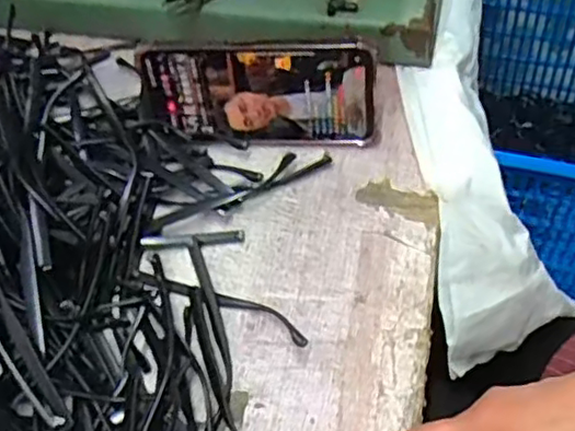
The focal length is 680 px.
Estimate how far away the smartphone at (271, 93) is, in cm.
48.4
